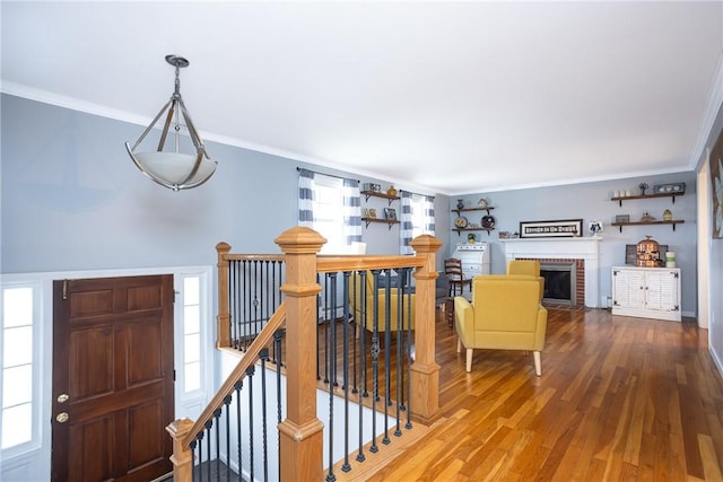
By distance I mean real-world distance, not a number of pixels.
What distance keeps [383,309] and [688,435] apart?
2539 mm

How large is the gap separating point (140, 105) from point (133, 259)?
146 cm

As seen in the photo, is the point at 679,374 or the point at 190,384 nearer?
the point at 679,374

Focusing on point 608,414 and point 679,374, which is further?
point 679,374

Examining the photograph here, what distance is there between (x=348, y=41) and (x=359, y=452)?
2417 mm

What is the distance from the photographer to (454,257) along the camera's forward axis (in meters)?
8.04

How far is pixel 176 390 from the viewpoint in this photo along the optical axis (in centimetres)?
385

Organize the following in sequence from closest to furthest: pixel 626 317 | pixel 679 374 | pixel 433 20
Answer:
pixel 433 20
pixel 679 374
pixel 626 317

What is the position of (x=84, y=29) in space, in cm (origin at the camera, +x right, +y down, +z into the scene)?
(-168, -128, 218)

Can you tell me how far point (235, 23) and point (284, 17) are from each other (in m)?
0.30

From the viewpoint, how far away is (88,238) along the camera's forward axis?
326 centimetres

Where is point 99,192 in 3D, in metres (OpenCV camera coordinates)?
(-2.42, -0.45, 3.32)

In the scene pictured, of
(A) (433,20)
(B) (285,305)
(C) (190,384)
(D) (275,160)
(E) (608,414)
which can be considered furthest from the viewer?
(D) (275,160)

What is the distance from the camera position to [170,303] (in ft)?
12.4

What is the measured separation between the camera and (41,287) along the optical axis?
302 centimetres

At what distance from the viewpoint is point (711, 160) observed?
12.0 feet

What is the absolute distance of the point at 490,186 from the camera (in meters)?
7.71

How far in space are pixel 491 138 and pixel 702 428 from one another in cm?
320

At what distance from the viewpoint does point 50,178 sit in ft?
10.0

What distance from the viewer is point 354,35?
223cm

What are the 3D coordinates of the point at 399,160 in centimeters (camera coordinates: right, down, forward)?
(57, -121, 541)

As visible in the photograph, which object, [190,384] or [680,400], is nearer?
[680,400]

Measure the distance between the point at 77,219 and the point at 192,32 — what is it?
2.10 meters
